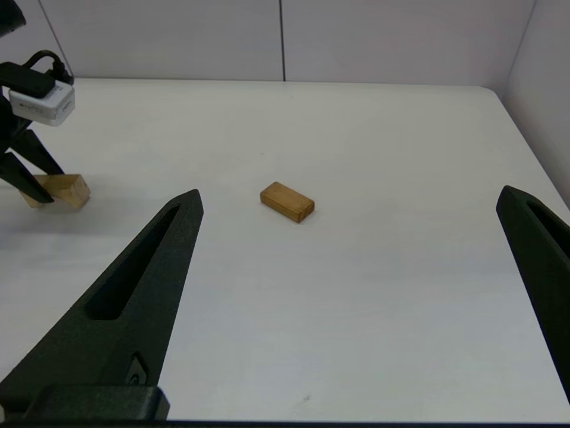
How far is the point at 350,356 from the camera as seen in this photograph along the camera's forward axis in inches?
12.16

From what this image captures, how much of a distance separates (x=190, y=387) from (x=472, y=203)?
0.360 metres

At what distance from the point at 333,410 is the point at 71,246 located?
316 millimetres

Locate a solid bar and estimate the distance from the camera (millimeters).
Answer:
(287,201), 431 millimeters

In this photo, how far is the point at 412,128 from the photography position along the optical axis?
0.576 metres

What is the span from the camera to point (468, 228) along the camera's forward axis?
16.13 inches

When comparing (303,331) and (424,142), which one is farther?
(424,142)

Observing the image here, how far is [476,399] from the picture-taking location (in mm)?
277

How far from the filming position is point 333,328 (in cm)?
32.9

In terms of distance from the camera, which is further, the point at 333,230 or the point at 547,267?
the point at 333,230

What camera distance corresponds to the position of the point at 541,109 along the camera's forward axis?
1.720 ft

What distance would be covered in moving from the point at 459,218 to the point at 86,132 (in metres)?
0.542

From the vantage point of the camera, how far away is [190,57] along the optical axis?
673mm

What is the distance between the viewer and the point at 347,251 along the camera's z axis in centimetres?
39.5

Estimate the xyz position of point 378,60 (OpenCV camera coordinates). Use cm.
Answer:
(15.9, -25.9, 63.7)

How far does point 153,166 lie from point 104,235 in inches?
5.09

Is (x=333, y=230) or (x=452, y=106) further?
(x=452, y=106)

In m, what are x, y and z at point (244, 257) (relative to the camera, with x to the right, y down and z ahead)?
(-0.040, 0.044, 0.395)
